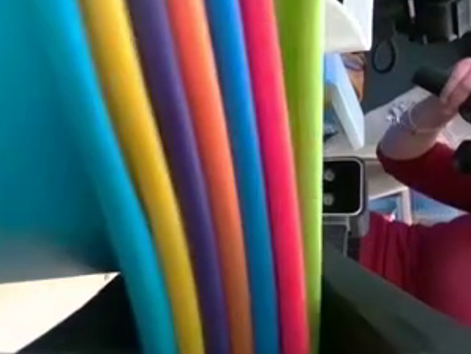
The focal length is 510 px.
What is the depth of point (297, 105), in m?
0.07
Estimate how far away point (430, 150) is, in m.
0.69
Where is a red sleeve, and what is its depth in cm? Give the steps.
Position in the image: (427, 173)
Opposite edges: (430, 196), (453, 154)
Size in pixels = √((453 − 430)² + (196 − 154)²) = 48 px
Actual size ≈ 6.6 cm
Distance from the camera = focal length × actual size / size in pixels = 510 × 6.6 / 48 = 70.1 cm
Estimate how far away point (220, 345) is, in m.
0.07
